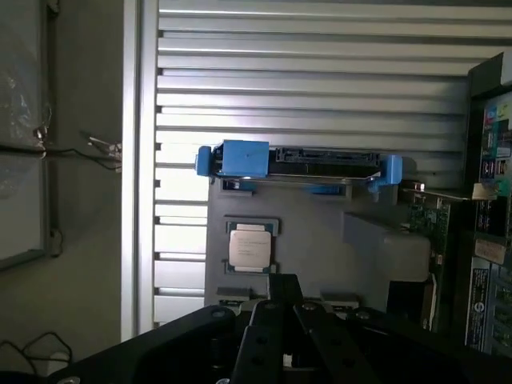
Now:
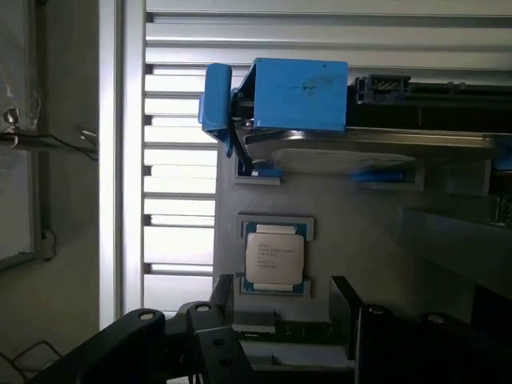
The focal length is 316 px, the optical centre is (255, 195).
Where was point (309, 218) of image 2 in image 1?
[275, 219]
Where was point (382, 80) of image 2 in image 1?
[288, 149]
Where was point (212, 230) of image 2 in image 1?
[205, 227]
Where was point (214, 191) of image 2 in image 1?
[207, 199]
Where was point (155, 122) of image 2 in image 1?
[163, 147]
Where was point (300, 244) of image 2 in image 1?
[268, 238]
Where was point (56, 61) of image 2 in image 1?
[65, 72]
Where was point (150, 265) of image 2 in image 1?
[159, 253]
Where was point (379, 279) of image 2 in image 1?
[327, 264]
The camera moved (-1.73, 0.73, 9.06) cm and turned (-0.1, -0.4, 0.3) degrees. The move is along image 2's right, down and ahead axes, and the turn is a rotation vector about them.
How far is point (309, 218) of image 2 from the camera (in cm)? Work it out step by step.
In image 1: (275, 219)
Lens distortion: small
Without the rotation = (275, 219) rotated by (0.1, 0.4, -0.3) degrees = (277, 218)
Shift in x = 277 - 309 = -32 px
Pixels from centre = 277 - 255 = 22 px
Depth = (focal length * move right - pixels from centre * move ahead) / shift = (316 * (-1.73) - 22 * 9.06) / (-32) = (-546.68 - 199.32) / (-32) = -746 / (-32) = 23.3 cm
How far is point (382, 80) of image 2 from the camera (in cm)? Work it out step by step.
In image 1: (288, 149)
Lens distortion: small
Without the rotation = (288, 149) rotated by (0.1, 0.4, -0.3) degrees = (290, 148)
Shift in x = 290 - 382 = -92 px
Pixels from centre = 290 - 255 = 35 px
Depth = (focal length * move right - pixels from centre * move ahead) / shift = (316 * (-1.73) - 35 * 9.06) / (-92) = (-546.68 - 317.1) / (-92) = -863.78 / (-92) = 9.4 cm
